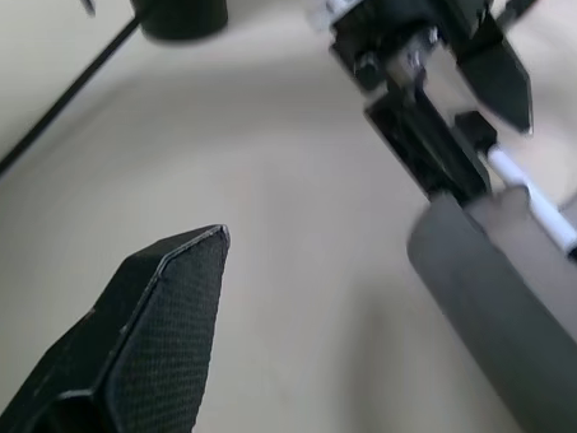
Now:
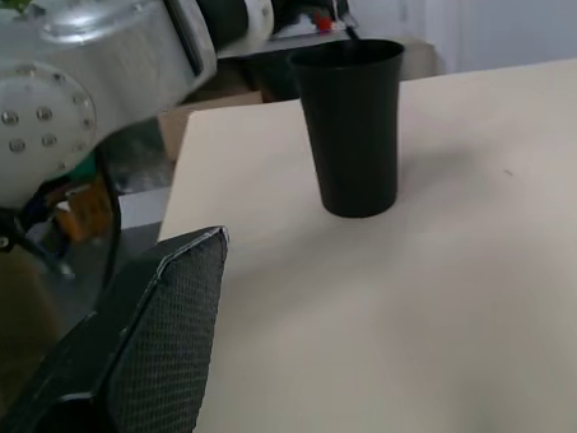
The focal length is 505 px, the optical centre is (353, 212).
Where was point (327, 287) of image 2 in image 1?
[154, 118]
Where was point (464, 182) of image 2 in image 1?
[296, 7]
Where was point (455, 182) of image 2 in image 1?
[287, 8]
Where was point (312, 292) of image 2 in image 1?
[137, 124]
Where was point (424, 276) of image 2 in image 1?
[258, 97]
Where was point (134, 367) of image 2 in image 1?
on the gripper
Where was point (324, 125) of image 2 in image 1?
out of view
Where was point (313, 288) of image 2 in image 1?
[138, 120]
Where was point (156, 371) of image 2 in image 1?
on the gripper
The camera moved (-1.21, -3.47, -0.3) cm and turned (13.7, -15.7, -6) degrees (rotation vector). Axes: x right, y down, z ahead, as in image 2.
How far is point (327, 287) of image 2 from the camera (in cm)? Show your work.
Same point in image 1: (154, 118)
Lens distortion: small
Corrected for the turn = (154, 118) rotated by (-13.7, 15.7, 6) degrees = (308, 231)
Parallax in y = 231 - 287 = -56 px
Pixels from centre = 231 - 212 = 19 px
Depth = (focal length * move down - pixels from centre * move ahead) / parallax = (505 * (-3.47) - 19 * (-0.3)) / (-56) = (-1752.35 - (-5.7)) / (-56) = -1746.65 / (-56) = 31.2 cm
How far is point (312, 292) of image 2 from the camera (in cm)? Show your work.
Same point in image 1: (137, 124)
Lens distortion: small
Corrected for the turn = (137, 124) rotated by (-13.7, 15.7, 6) degrees = (292, 235)
Parallax in y = 235 - 292 = -57 px
Pixels from centre = 235 - 212 = 23 px
Depth = (focal length * move down - pixels from centre * move ahead) / parallax = (505 * (-3.47) - 23 * (-0.3)) / (-57) = (-1752.35 - (-6.9)) / (-57) = -1745.45 / (-57) = 30.6 cm
